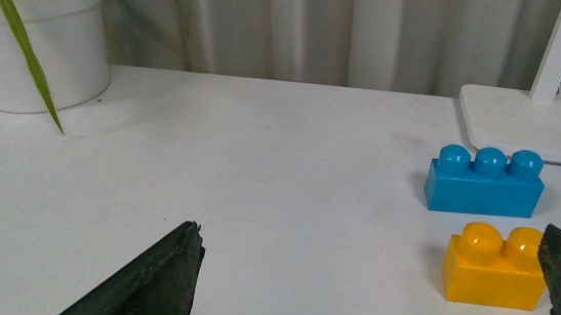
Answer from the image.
Input: Under 13 cm from my fingertips to the yellow block @ [493, 265]? Format: JSON
Output: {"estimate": false}
